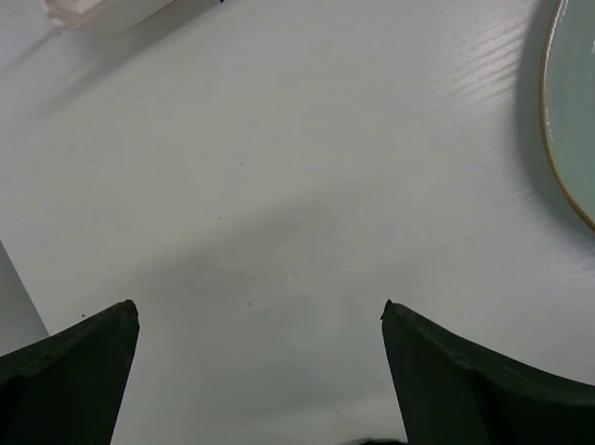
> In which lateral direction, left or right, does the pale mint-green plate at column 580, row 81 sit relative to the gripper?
right
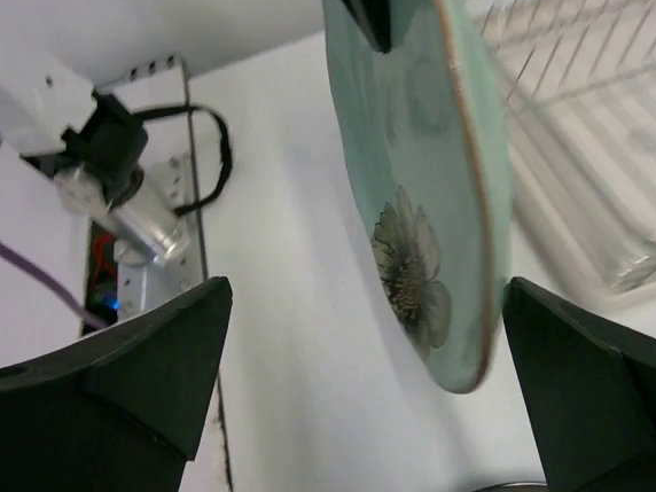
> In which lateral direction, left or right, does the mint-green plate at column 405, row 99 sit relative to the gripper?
right
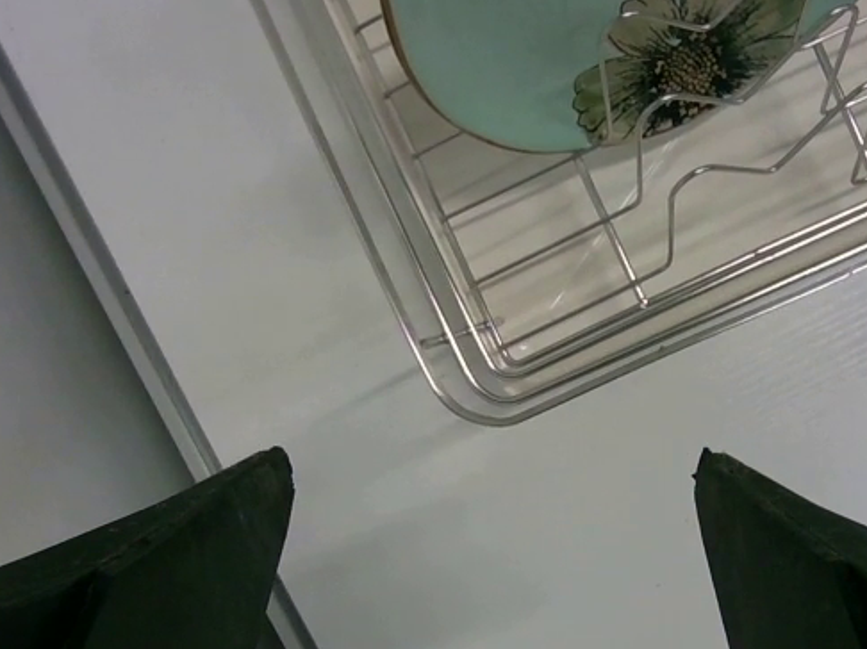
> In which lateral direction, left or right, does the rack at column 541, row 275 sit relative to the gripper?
right
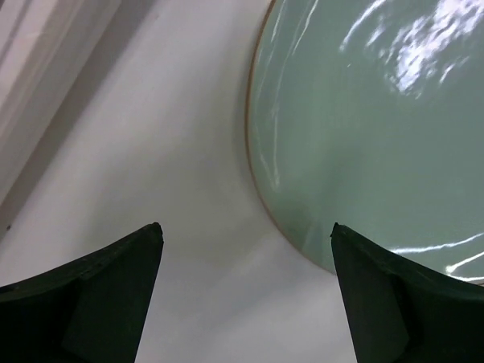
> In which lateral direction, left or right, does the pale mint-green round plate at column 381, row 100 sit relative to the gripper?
right
